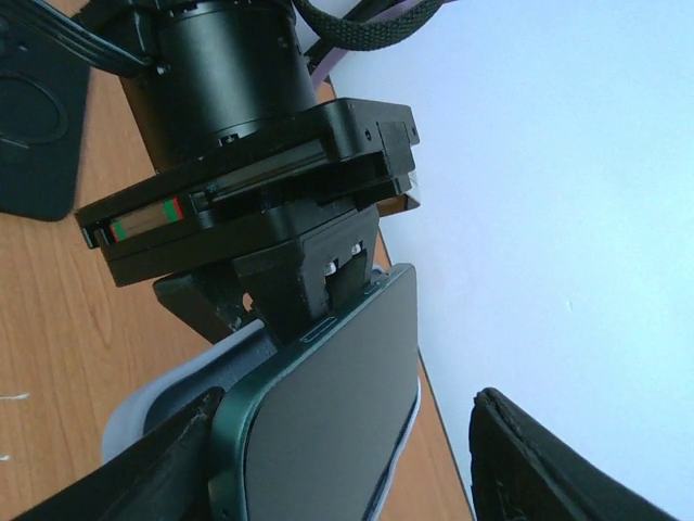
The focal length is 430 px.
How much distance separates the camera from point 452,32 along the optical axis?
0.550m

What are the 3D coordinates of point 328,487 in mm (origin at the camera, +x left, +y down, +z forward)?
(5, 58, 107)

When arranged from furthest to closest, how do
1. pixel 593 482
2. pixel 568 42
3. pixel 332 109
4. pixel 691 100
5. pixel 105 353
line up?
pixel 568 42 → pixel 691 100 → pixel 105 353 → pixel 332 109 → pixel 593 482

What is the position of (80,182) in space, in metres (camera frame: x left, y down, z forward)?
(0.194, -0.055, 0.307)

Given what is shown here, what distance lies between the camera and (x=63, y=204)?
284 mm

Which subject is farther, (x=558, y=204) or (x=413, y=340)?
(x=558, y=204)

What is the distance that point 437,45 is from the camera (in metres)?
0.564

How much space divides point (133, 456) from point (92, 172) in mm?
315

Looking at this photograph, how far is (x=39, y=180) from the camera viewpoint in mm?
277

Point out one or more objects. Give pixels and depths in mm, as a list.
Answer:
- black screen (326, 424): 105 mm

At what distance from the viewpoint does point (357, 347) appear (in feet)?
0.415

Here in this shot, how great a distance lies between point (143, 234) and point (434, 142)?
1.662 feet

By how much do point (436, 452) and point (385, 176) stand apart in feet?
1.622

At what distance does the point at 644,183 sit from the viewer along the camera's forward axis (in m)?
0.431

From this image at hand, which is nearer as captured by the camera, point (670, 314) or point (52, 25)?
point (52, 25)

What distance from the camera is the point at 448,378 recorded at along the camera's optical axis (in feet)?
1.897

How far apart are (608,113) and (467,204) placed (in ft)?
0.593

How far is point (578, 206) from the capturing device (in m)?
0.469
